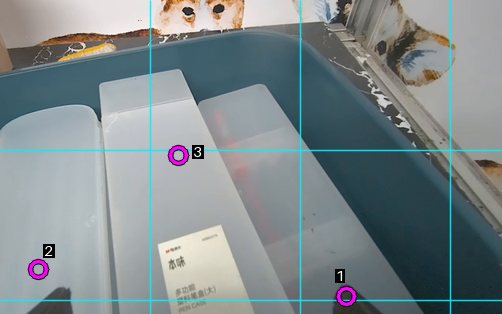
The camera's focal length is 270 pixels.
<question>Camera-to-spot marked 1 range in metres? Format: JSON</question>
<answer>{"result_m": 0.099}</answer>
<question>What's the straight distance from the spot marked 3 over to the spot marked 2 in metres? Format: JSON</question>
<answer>{"result_m": 0.094}</answer>
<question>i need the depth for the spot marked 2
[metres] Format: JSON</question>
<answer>{"result_m": 0.121}</answer>
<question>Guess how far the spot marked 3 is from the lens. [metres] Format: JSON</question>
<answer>{"result_m": 0.162}</answer>
